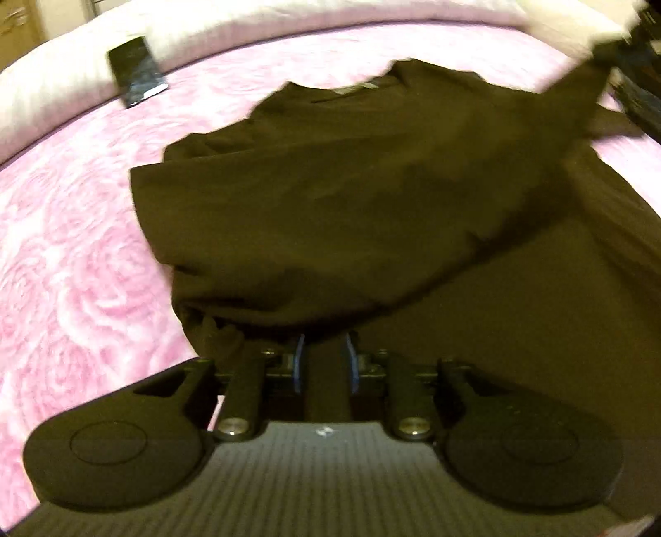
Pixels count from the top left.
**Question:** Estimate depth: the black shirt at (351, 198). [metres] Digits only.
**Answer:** 0.196

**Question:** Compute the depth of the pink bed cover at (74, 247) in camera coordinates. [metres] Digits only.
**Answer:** 0.200

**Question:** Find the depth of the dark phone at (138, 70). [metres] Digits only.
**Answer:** 0.351

